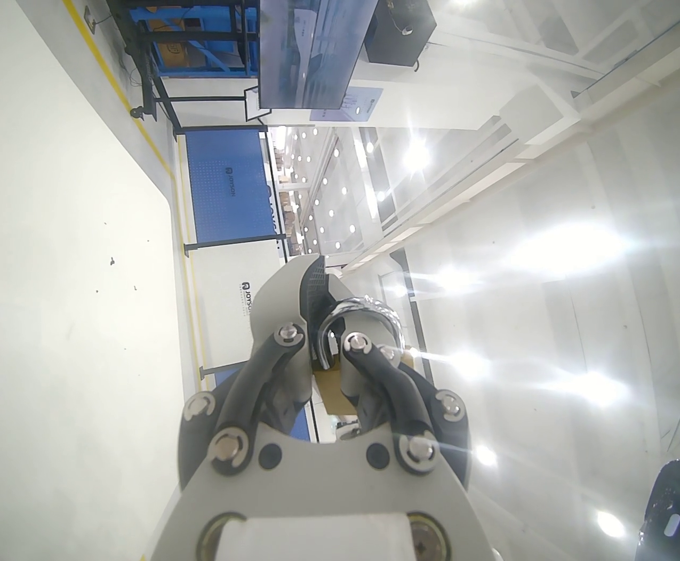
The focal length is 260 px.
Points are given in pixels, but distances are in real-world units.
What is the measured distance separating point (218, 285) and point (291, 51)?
2.39 metres

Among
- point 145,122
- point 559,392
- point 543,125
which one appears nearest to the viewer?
point 145,122

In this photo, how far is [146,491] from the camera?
0.33 meters

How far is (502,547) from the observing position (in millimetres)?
4875

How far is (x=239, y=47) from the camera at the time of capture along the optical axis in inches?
72.64

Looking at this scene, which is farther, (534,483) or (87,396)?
(534,483)

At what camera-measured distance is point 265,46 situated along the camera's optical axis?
178.0 cm

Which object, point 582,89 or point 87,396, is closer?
point 87,396

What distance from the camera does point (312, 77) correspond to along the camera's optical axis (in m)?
2.15

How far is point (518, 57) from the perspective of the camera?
3520 millimetres

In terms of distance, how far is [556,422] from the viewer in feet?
14.17

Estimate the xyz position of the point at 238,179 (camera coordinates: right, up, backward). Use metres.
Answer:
(-1.292, 1.283, -3.157)

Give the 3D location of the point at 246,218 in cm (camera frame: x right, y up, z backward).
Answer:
(-117.4, 77.8, -313.6)

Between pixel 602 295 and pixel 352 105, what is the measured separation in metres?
4.73

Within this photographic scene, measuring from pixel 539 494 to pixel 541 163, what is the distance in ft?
20.23

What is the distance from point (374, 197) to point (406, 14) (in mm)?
3682

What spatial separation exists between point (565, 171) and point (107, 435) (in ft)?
20.68

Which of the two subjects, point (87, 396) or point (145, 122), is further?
point (145, 122)

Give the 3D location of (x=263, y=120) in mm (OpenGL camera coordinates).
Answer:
(-975, 2044, -3165)

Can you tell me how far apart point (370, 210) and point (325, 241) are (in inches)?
81.18

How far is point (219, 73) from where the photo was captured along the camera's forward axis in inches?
92.83

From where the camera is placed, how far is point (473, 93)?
3.55 m

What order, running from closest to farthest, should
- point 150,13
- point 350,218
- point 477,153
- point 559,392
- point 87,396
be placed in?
1. point 87,396
2. point 150,13
3. point 559,392
4. point 477,153
5. point 350,218
